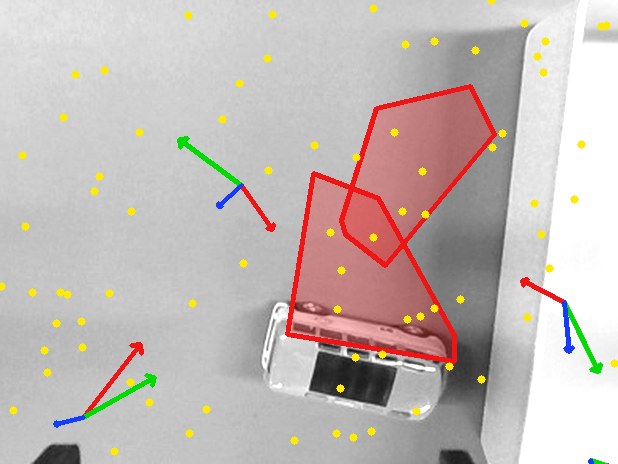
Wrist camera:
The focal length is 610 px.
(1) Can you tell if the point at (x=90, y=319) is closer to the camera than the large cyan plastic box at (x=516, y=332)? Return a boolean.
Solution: false
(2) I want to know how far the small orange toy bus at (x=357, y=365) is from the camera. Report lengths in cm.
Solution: about 37.8 cm
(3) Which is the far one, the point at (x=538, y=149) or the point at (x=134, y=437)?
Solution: the point at (x=134, y=437)
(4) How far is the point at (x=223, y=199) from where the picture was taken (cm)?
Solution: about 41.0 cm
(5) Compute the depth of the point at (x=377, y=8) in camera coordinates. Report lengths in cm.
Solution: about 38.4 cm
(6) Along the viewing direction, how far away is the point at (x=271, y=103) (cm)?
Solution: about 39.7 cm
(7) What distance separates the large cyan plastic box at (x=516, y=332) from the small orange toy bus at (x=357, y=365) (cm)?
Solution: about 9.9 cm
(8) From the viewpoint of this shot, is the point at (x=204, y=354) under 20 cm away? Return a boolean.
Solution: false
